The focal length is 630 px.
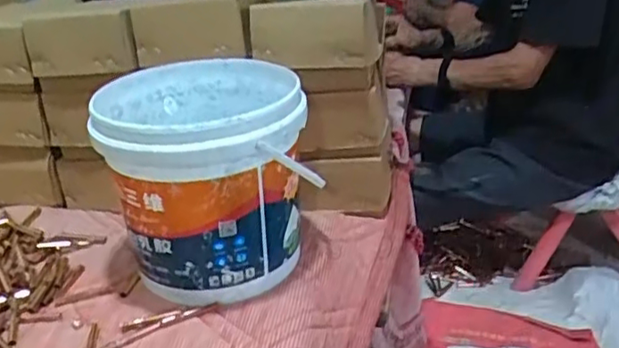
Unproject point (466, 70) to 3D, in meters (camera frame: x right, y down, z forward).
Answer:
(0.340, -0.224, 1.350)

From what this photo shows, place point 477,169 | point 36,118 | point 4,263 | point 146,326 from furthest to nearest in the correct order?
point 477,169, point 36,118, point 4,263, point 146,326

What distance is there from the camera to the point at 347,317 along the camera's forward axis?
68.0 centimetres

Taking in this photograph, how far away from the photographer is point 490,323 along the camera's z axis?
53.02 inches

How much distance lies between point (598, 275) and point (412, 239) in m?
0.636

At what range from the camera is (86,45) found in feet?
2.346

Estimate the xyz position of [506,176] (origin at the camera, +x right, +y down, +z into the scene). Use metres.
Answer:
(0.403, 0.005, 1.282)

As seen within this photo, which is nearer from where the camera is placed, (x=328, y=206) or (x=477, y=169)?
(x=328, y=206)

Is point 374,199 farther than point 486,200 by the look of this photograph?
No

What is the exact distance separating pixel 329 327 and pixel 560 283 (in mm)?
1029

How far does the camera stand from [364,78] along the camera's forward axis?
718 millimetres

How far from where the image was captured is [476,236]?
1633 mm

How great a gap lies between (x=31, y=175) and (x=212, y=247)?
35.6 cm

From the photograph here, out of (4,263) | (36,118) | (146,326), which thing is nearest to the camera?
(146,326)

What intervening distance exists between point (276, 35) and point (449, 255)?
98.9 cm

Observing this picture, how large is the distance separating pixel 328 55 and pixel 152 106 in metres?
0.204

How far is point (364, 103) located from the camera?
0.742m

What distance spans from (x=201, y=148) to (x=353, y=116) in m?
0.262

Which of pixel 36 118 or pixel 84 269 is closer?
pixel 84 269

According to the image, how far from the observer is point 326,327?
0.626 metres

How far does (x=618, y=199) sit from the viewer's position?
1365 millimetres

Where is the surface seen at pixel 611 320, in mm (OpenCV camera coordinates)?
(635, 309, 1315)

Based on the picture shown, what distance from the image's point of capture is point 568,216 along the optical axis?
4.594ft
